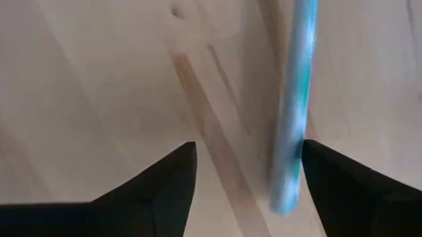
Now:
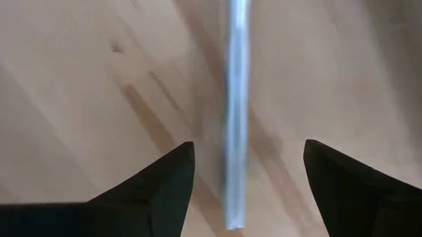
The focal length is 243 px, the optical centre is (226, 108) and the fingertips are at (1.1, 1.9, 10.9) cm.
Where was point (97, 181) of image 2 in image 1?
[134, 162]
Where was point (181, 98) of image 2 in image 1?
[235, 79]
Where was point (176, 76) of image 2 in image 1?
[234, 53]
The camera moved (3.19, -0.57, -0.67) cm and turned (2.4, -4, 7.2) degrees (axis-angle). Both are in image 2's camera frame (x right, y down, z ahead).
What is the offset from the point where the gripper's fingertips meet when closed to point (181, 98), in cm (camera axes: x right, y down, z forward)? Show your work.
In image 1: (235, 79)
Lens distortion: small
Without the rotation = (235, 79) rotated by (-2.4, 4, -7.2) degrees = (249, 87)
Shift in x = 249 - 181 = 68 px
Pixels from centre = 249 - 226 = 23 px
Depth = (focal length * move right - pixels from centre * move ahead) / shift = (243 * 3.19 - 23 * (-0.67)) / 68 = (775.17 - (-15.41)) / 68 = 790.58 / 68 = 11.6 cm
Right of the camera = (x - centre x) * depth / focal length = (181 - 226) * 11.6 / 243 = -2.1 cm
Down from the camera = (y - centre y) * depth / focal length = (98 - 108) * 11.6 / 243 = -0.5 cm
From the fingertips = (right, down, depth) - fingertips = (-2.1, -0.5, 11.6) - (1.1, 1.9, 10.9) = (-3.2, -2.4, 0.7) cm
If I closed now, would that point be between the fingertips? no
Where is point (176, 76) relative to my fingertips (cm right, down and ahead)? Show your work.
In image 1: (234, 53)
Lens distortion: small
Without the rotation = (234, 53) rotated by (-2.4, 4, -7.2) degrees = (245, 62)
Shift in x = 245 - 176 = 69 px
Pixels from centre = 245 - 226 = 19 px
Depth = (focal length * move right - pixels from centre * move ahead) / shift = (243 * 3.19 - 19 * (-0.67)) / 69 = (775.17 - (-12.73)) / 69 = 787.9 / 69 = 11.4 cm
Right of the camera = (x - centre x) * depth / focal length = (176 - 226) * 11.4 / 243 = -2.3 cm
Down from the camera = (y - centre y) * depth / focal length = (76 - 108) * 11.4 / 243 = -1.5 cm
From the fingertips = (right, down, depth) - fingertips = (-2.3, -1.5, 11.4) - (1.1, 1.9, 10.9) = (-3.4, -3.4, 0.5) cm
If I closed now, would that point be between the fingertips? no
